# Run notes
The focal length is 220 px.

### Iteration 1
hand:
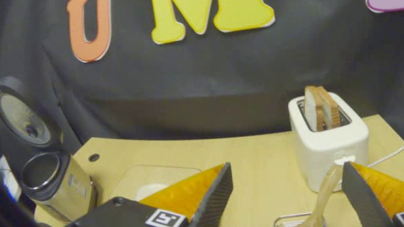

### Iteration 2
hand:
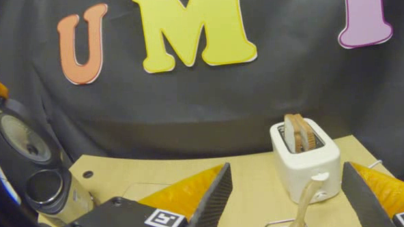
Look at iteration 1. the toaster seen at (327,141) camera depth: 312mm
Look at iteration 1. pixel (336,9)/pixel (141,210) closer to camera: Pixel (141,210)
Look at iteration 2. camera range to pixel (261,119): 610mm
